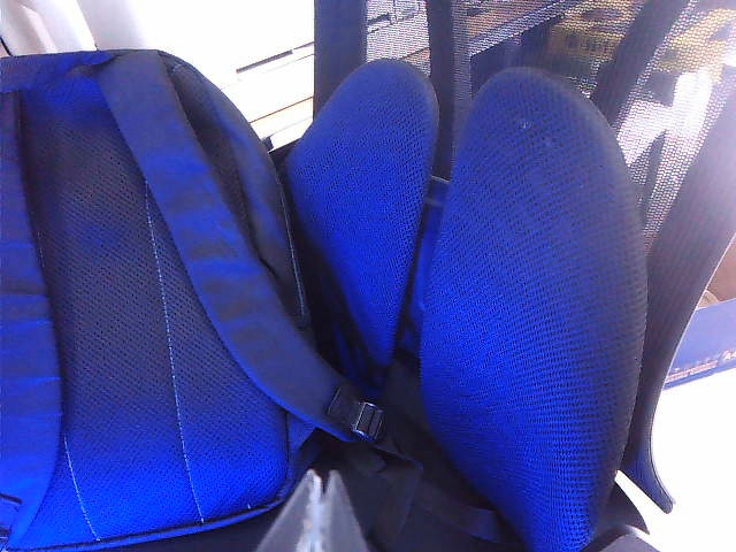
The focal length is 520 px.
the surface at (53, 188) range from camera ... 462 millimeters
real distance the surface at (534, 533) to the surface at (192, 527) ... 273 millimeters
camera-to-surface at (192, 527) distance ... 434 millimeters
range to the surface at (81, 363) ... 443 millimeters
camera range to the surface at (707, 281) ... 316 millimeters
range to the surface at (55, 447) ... 409 millimeters
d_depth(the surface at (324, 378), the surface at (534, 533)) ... 96 millimeters
